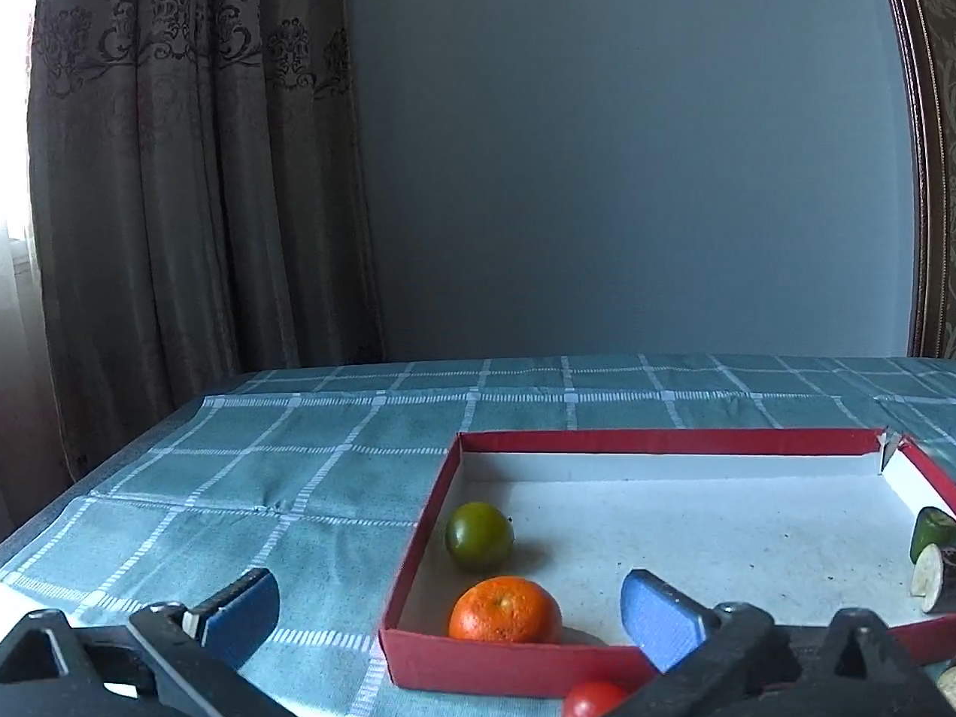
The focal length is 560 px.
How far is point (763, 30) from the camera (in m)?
0.782
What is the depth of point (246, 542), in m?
0.321
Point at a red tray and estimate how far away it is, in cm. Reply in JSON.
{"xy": [509, 672], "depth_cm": 19.4}
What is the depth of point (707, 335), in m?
1.101
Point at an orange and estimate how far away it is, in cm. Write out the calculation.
Position in the image: (505, 610)
Endpoints: (452, 609), (559, 609)
Apparent span = 559 - 452 = 107 px
Real span ~ 4.2 cm
Distance = focal length * real span / apparent span = 560 * 4.2 / 107 = 22.0 cm
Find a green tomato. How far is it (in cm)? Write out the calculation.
Position in the image: (480, 535)
Endpoints: (444, 537), (514, 537)
Apparent span = 514 - 444 = 70 px
Real span ~ 3.5 cm
Distance = focal length * real span / apparent span = 560 * 3.5 / 70 = 28.0 cm
